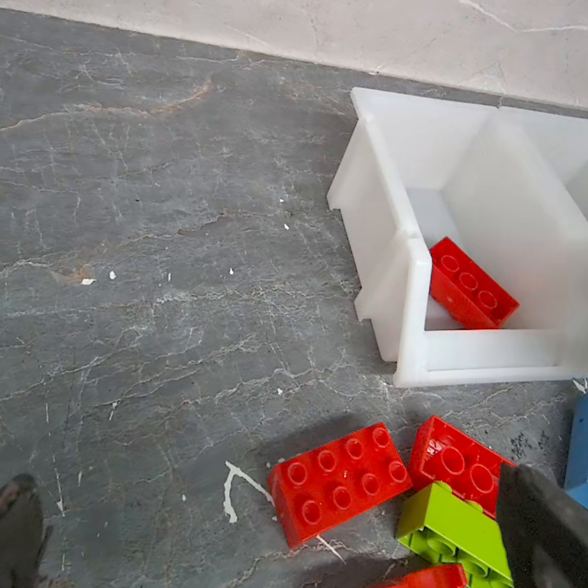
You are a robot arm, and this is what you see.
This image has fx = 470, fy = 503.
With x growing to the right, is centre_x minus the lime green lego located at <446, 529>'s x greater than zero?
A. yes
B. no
B
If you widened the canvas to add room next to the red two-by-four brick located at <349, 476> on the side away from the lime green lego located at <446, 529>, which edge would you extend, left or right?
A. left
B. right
A
